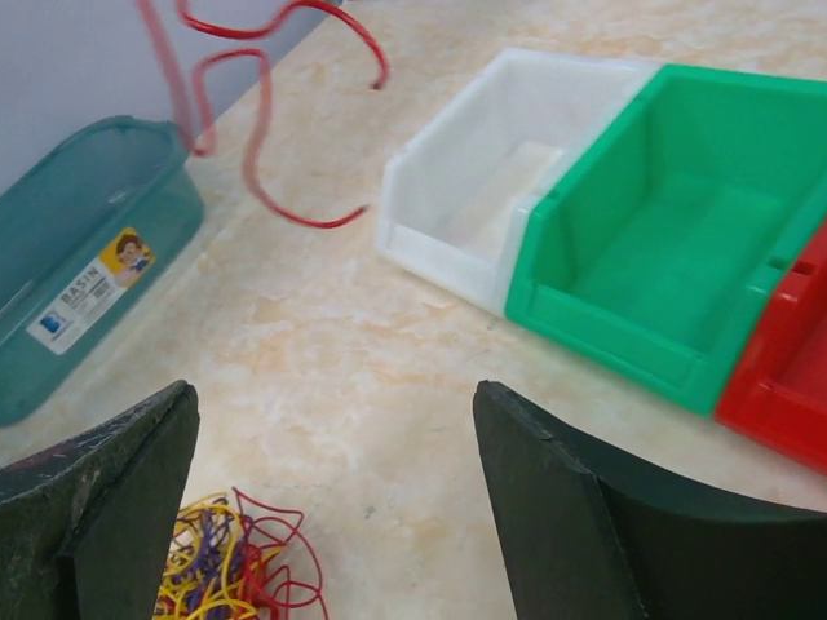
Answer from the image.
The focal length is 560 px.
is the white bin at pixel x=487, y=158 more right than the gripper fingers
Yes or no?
Yes

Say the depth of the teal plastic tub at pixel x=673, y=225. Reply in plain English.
The teal plastic tub at pixel x=673, y=225 is at a depth of 14.2 inches.

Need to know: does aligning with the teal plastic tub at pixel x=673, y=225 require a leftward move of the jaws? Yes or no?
No

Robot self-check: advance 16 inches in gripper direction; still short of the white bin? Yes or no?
No

